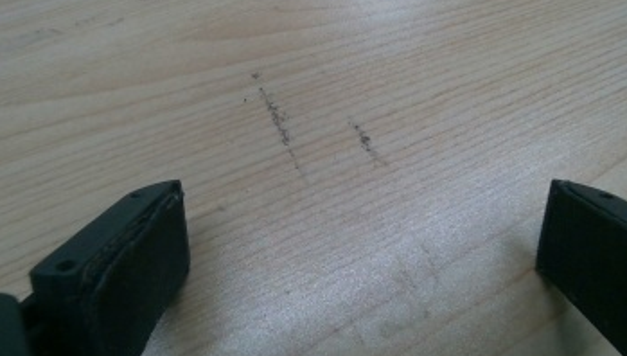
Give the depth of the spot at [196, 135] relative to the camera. Roughly 0.119 meters from the viewpoint.
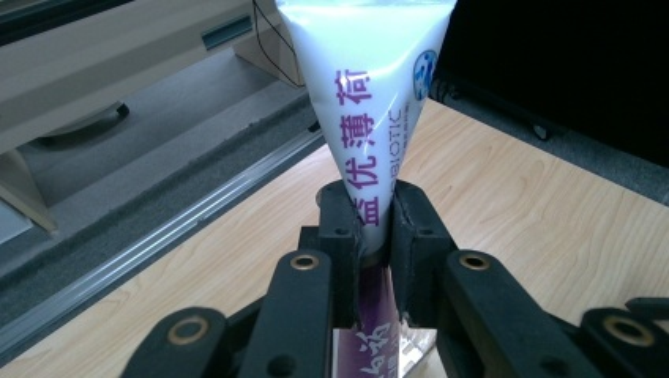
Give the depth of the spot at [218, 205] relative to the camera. Roughly 1.226 meters from the viewpoint.
